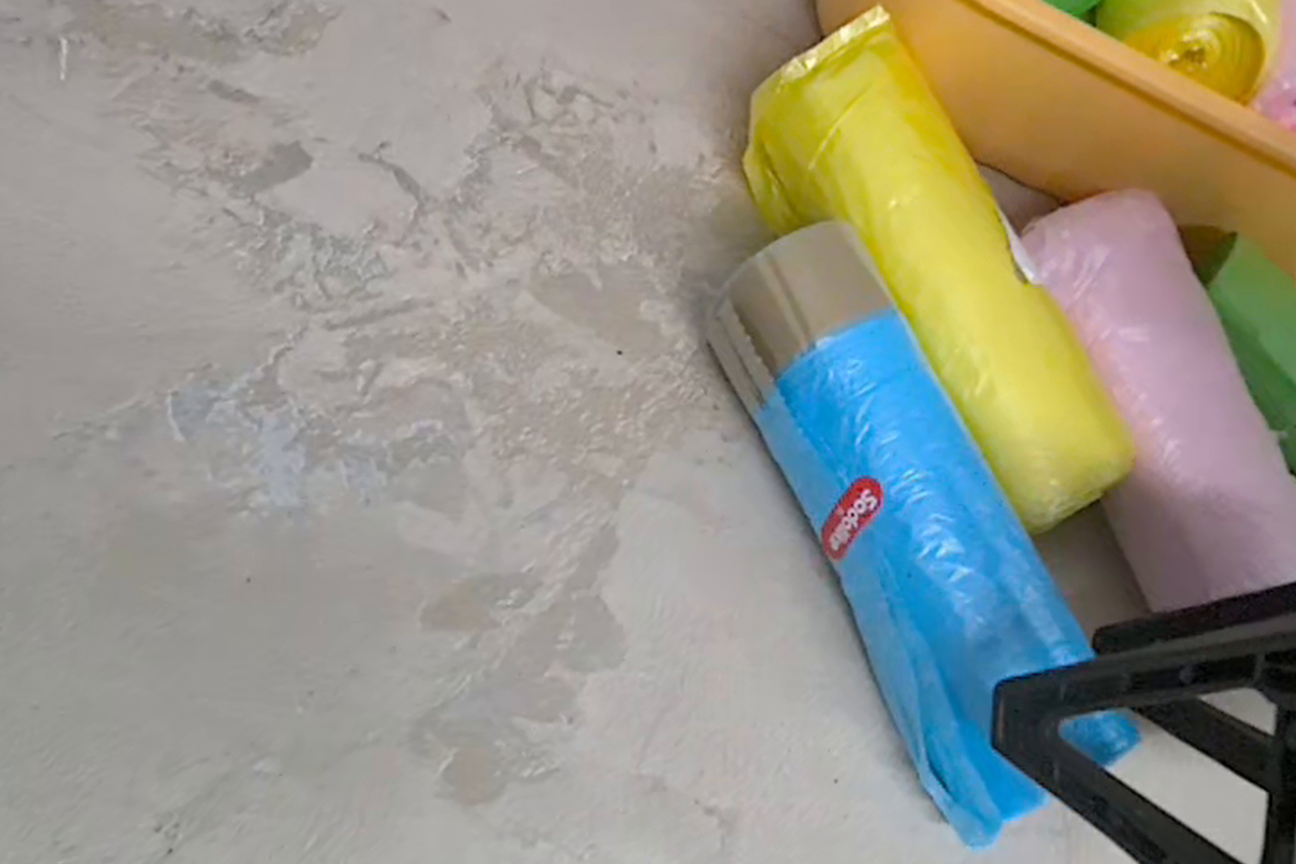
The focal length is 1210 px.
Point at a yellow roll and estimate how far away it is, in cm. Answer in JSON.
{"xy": [859, 152], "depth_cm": 32.5}
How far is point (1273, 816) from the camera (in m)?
0.221
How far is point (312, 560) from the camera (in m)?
0.273
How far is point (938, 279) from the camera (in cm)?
31.6
